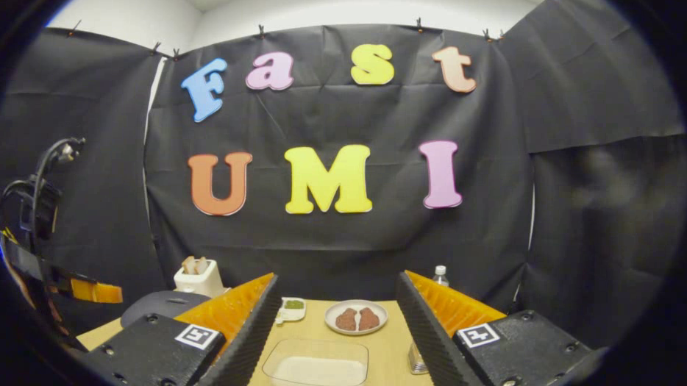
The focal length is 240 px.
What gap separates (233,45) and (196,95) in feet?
1.17

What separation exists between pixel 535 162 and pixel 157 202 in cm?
175.9

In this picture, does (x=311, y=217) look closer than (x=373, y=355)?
No

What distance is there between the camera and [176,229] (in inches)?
33.33

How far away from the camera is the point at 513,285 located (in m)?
0.85

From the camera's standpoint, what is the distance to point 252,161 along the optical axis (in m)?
0.93

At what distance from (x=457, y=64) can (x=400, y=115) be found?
1.655ft

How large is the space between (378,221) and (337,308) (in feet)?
1.38

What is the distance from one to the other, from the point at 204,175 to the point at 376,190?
739 millimetres

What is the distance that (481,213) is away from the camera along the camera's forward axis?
904 millimetres

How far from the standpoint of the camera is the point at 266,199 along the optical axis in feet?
3.08

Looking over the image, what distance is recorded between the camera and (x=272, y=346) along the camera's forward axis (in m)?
0.51

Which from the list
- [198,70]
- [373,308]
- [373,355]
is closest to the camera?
[373,355]

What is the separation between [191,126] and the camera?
2.831ft

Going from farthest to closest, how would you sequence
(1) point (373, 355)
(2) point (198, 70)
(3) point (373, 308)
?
(2) point (198, 70), (3) point (373, 308), (1) point (373, 355)

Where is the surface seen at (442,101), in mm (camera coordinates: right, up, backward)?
(462, 475, -947)

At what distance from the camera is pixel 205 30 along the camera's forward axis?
1.03 m

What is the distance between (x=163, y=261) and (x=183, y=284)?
41.8 cm

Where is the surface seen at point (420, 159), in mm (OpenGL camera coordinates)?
(324, 155, -949)

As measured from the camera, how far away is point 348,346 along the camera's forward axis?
0.53 m

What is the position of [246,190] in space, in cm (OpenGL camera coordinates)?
(-40.6, 1.2, -92.9)

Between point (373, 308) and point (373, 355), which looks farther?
point (373, 308)

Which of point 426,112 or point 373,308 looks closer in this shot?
point 373,308
